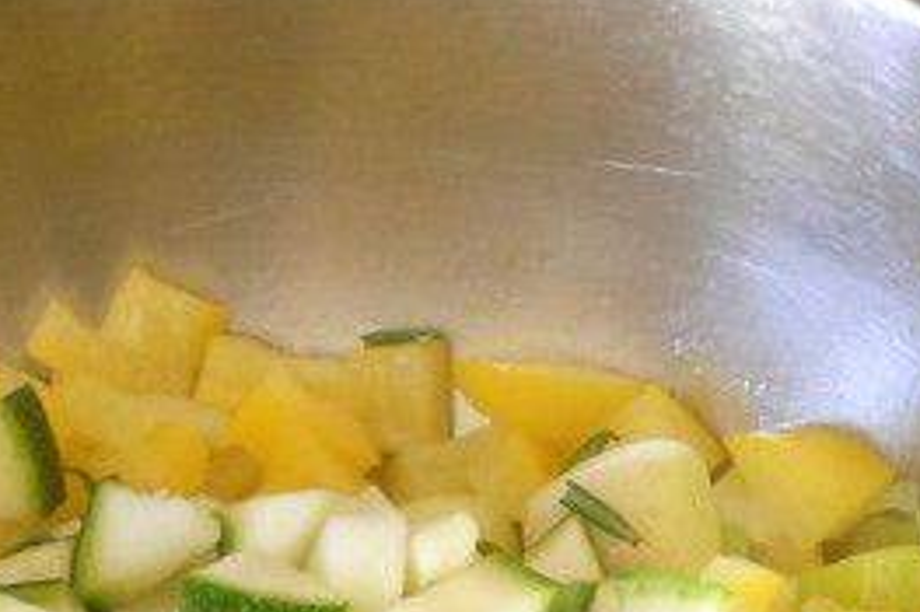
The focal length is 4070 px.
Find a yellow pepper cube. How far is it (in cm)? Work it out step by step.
Location: (547, 400)
Edges: (453, 379), (631, 400)
Size in the image = √((631 − 453)² + (400 − 379)²) = 179 px
Physical size ≈ 2.4 cm
Depth = focal length × physical size / size in the image = 4070 × 2.4 / 179 = 54.6 cm
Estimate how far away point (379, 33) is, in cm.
54.4
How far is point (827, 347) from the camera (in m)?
0.54
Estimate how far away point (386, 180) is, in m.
0.56
